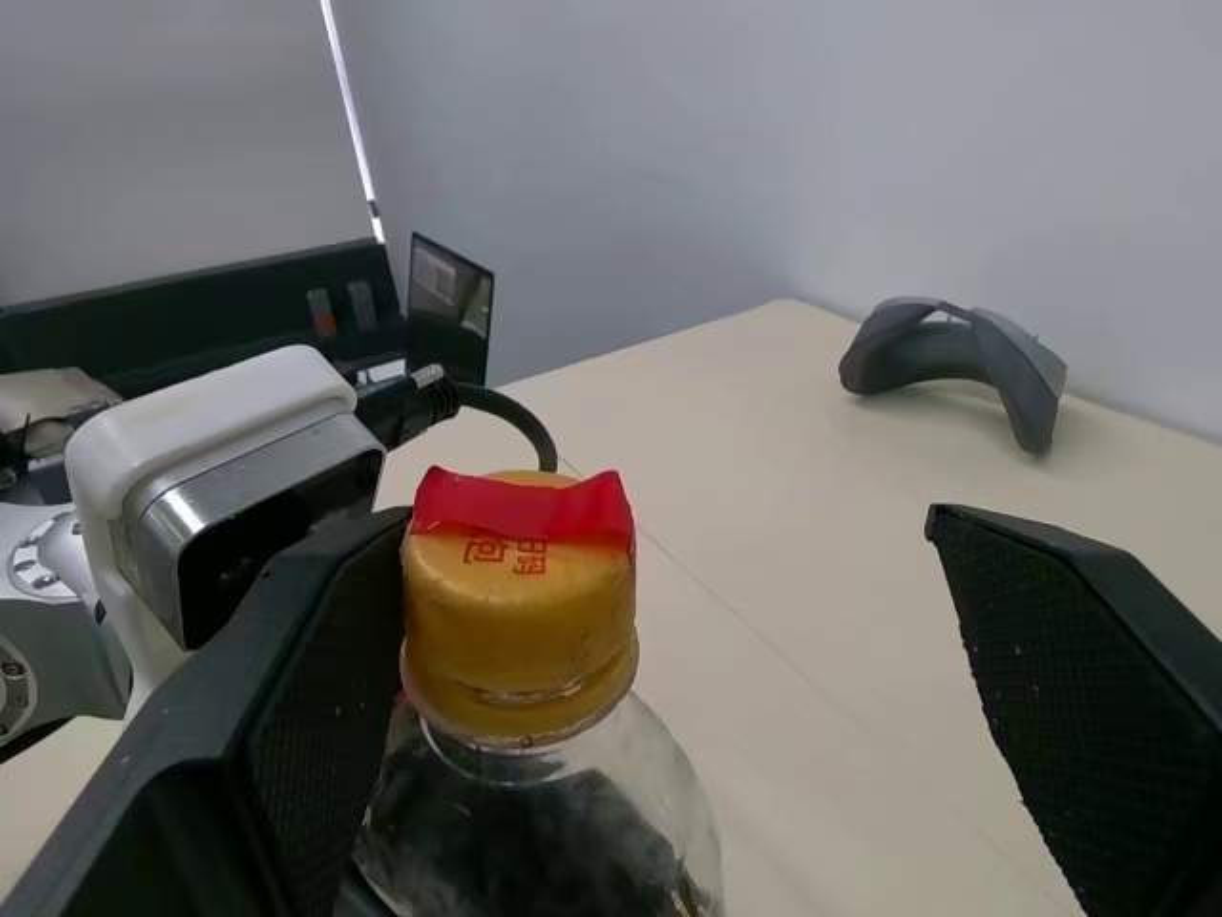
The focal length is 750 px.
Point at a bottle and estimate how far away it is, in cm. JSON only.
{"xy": [537, 793], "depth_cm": 10.5}
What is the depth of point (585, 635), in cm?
9.1
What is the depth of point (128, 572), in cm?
12.2
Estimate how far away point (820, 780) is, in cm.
33.2
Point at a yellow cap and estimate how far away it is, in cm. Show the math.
Location: (520, 648)
Edges: (406, 636), (634, 642)
Size in pixels = √((634 - 406)² + (642 - 636)²) = 228 px
True size ≈ 2.9 cm
Distance from the camera = focal length × true size / size in pixels = 750 × 2.9 / 228 = 9.5 cm
